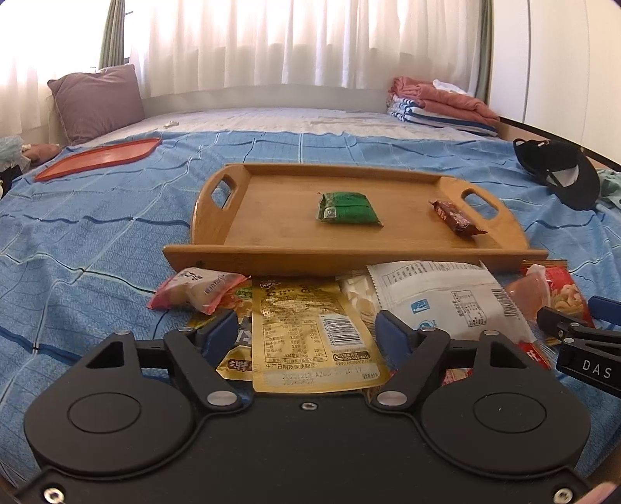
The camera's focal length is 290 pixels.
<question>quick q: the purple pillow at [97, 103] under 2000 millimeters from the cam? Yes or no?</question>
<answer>Yes</answer>
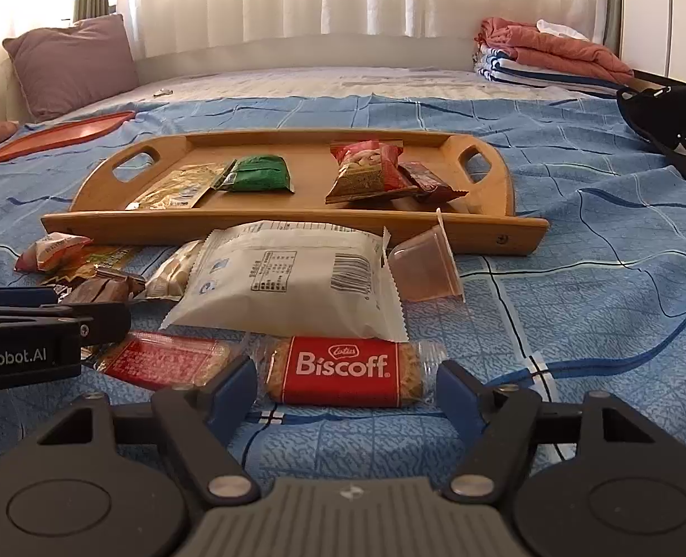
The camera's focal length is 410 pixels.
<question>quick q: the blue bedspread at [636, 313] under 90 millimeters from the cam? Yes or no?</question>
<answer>No</answer>
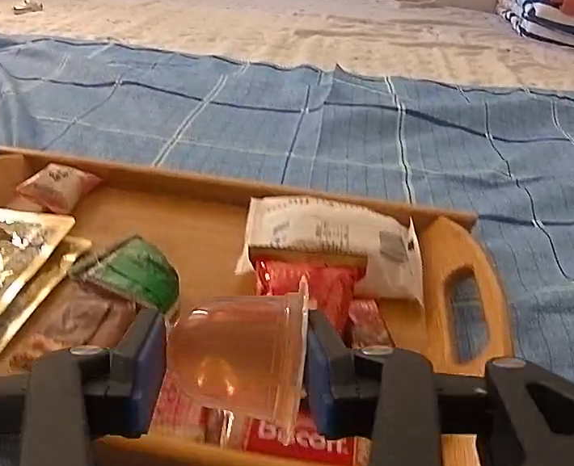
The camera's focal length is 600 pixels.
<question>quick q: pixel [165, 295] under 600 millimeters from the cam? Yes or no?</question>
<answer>Yes</answer>
